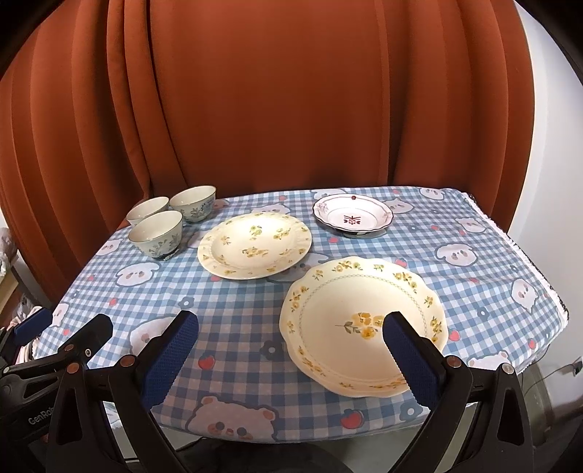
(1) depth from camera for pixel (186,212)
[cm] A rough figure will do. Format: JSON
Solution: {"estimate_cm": 48}
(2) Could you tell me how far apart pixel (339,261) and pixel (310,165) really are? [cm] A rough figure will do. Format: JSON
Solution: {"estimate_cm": 36}
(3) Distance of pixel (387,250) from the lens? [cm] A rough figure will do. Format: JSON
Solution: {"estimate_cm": 40}
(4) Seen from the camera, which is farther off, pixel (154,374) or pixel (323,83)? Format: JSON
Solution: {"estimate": "pixel (323,83)"}
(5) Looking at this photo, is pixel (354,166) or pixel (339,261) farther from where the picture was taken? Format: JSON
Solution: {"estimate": "pixel (354,166)"}
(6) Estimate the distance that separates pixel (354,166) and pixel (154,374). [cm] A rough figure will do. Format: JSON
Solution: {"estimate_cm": 64}
